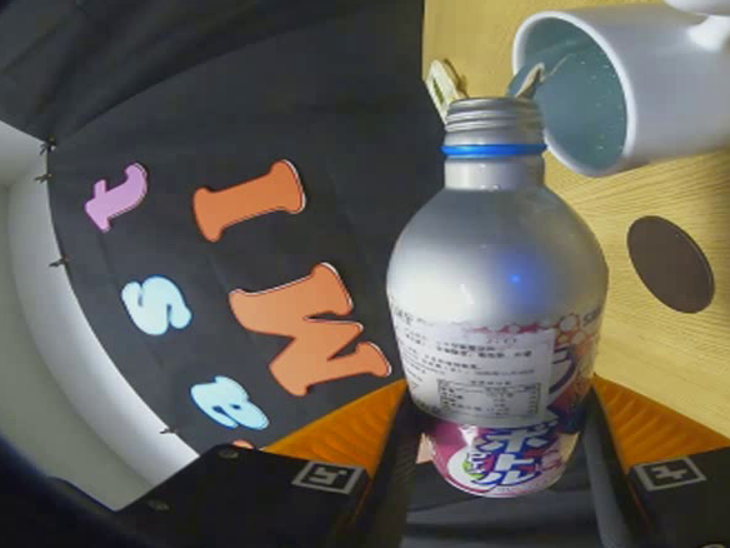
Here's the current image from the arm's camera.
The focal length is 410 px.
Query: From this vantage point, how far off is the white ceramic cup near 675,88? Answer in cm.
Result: 6.7 centimetres
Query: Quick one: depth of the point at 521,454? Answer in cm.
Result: 10.6 centimetres
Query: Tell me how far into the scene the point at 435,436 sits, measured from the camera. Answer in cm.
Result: 12.1 centimetres
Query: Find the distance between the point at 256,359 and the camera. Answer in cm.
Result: 81.4 centimetres
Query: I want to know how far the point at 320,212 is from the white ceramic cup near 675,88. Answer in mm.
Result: 677 millimetres
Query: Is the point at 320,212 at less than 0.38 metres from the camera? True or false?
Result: false
